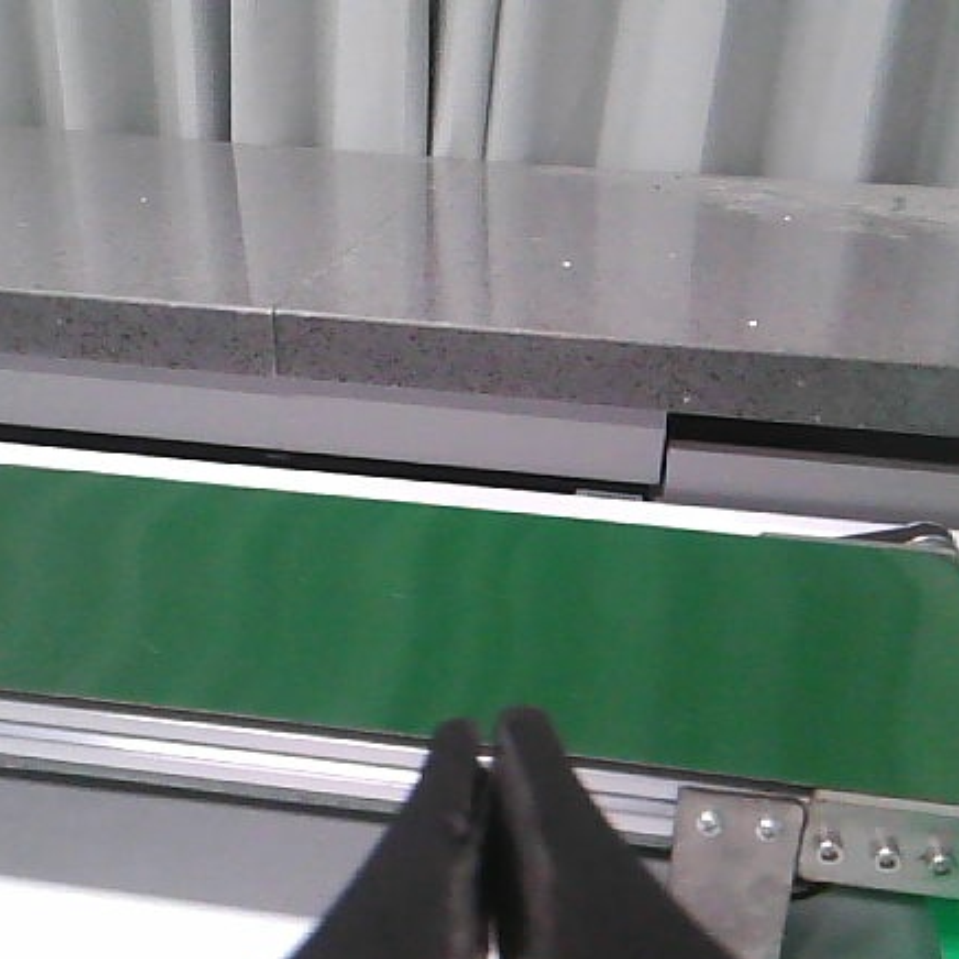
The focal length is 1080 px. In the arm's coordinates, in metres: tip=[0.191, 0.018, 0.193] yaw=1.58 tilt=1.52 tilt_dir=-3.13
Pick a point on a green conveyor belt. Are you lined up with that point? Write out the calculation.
Green conveyor belt: at (337, 597)
Going straight down, the gripper lands: below the image
Error right in the image ≈ -0.049 m
Error up in the image ≈ 0.238 m
Image right, in the arm's axes = (cos(yaw), sin(yaw)) = (cos(1.58), sin(1.58)) = (-0.009, 1.000)
Image up, in the arm's axes = (-sin(yaw), cos(yaw)) = (-1.000, -0.009)
Move = error right × image right + error up × image up = -0.049 × (-0.009, 1.000) + 0.238 × (-1.000, -0.009) = (-0.238, -0.051) m
Goal = tip + move = (0.191, 0.018) + (-0.238, -0.051) = (-0.047, -0.033) m
Length of the move = √((-0.238)² + (-0.051)²) = 0.243 m
Lined up (within 0.02 m)? 0.243 ≥ 0.02, so no
